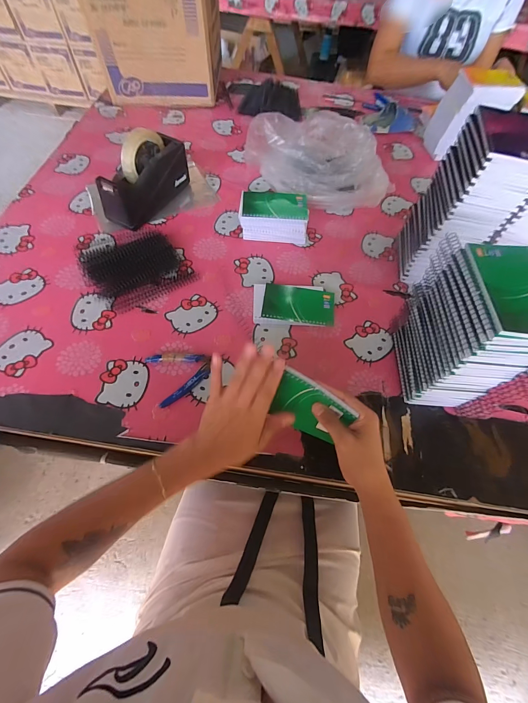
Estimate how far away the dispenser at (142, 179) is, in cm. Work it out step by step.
Endpoints: (174, 138), (113, 225)
Actual size ≈ 21.5 cm
Size in the image = sqrt((174 - 113)^2 + (225 - 138)^2) = 106 px
Focal length ≈ 310 px
Distance = focal length * actual size / size in the image = 310 * 21.5 / 106 = 62.9 cm
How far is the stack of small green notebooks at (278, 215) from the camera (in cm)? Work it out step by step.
Endpoints: (238, 219), (308, 219)
Actual size ≈ 14.3 cm
Size in the image = 308 - 238 = 70 px
Distance = focal length * actual size / size in the image = 310 * 14.3 / 70 = 63.3 cm
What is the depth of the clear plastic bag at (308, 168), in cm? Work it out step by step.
Endpoints: (247, 129), (389, 184)
Actual size ≈ 33.5 cm
Size in the image = sqrt((389 - 247)^2 + (184 - 129)^2) = 152 px
Distance = focal length * actual size / size in the image = 310 * 33.5 / 152 = 68.3 cm
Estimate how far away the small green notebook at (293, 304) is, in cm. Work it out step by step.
Endpoints: (253, 302), (334, 307)
Actual size ≈ 14.8 cm
Size in the image = sqrt((334 - 253)^2 + (307 - 302)^2) = 81 px
Distance = focal length * actual size / size in the image = 310 * 14.8 / 81 = 56.6 cm
